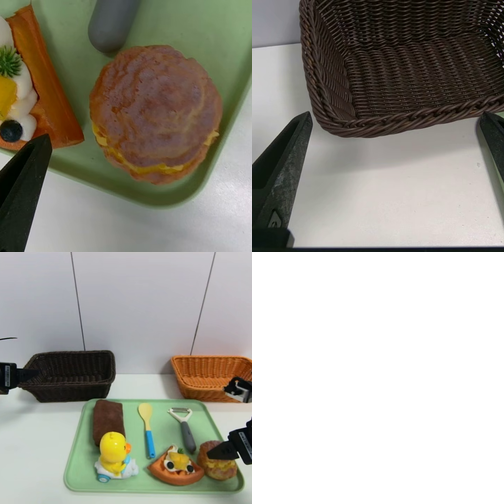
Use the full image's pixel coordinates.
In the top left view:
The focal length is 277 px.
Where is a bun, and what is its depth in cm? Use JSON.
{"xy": [155, 112], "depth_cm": 12.8}
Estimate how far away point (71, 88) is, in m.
0.19
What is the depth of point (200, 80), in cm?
13.2
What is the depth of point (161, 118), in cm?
12.9
